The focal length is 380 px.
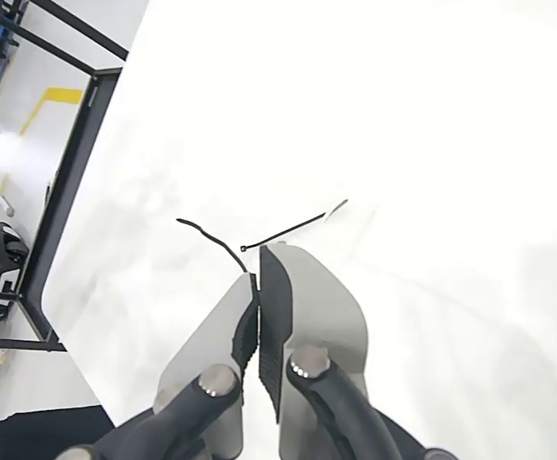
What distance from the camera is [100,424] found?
1032 millimetres

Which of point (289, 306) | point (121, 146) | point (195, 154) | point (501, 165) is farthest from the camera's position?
point (121, 146)

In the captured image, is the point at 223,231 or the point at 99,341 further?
the point at 99,341

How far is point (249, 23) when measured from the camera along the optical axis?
41.2cm

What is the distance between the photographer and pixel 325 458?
75mm

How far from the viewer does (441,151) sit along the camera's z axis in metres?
0.244

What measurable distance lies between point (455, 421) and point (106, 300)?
0.392m

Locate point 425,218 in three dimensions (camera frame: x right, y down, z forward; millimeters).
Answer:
(88, -3, 238)

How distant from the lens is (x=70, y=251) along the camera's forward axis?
1.765ft

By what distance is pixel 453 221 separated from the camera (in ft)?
0.743

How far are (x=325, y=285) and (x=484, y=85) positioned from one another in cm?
20.5

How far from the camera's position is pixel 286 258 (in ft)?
0.365

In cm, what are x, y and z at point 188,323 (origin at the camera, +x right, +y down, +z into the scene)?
(-8.7, 9.3, 34.4)

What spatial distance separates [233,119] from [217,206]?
90mm

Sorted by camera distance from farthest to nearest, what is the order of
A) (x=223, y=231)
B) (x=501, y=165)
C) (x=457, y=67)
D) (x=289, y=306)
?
(x=223, y=231)
(x=457, y=67)
(x=501, y=165)
(x=289, y=306)

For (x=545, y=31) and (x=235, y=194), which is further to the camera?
(x=235, y=194)

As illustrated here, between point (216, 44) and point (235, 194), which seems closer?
point (235, 194)

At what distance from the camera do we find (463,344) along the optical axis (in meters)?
0.205

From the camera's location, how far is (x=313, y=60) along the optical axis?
338 millimetres

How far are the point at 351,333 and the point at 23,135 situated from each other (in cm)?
370.0

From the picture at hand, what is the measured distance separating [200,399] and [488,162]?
0.214 m

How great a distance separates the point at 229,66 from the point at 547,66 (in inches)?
11.56

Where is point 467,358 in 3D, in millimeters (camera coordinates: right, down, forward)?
(100, 72, 201)
